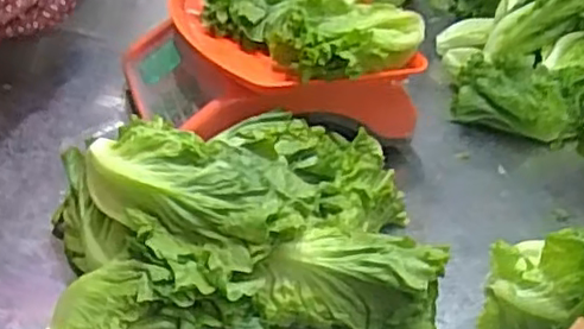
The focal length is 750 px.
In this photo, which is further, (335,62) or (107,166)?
(335,62)

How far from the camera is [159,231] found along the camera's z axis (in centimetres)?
59.8

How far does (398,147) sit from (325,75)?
0.614 ft

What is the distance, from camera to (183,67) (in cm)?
85.7

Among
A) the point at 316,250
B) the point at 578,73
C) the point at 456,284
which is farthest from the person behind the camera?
the point at 578,73

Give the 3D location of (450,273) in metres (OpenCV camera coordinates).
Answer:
(0.153, 0.107, 0.726)

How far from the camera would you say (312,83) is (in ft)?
2.481

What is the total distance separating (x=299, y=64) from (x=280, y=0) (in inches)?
4.64

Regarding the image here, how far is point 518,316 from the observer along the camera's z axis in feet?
2.025

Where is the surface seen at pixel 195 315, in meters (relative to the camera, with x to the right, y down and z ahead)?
(-0.072, 0.112, 0.543)

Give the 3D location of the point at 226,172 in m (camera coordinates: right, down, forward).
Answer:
(-0.055, 0.008, 0.618)

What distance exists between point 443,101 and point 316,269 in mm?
493

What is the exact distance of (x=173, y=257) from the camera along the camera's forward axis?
574 millimetres

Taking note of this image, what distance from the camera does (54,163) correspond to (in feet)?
2.677

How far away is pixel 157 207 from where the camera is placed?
0.604 m

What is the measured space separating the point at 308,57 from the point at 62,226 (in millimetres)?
284

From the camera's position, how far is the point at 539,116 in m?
0.902

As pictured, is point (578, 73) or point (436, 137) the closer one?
point (578, 73)

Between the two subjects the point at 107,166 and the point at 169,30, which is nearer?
the point at 107,166

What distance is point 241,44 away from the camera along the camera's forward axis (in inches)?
31.88

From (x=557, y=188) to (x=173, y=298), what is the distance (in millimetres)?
509

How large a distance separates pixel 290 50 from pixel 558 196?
1.134 ft

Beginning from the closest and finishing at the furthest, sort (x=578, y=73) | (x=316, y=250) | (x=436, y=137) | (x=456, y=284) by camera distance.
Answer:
(x=316, y=250), (x=456, y=284), (x=578, y=73), (x=436, y=137)
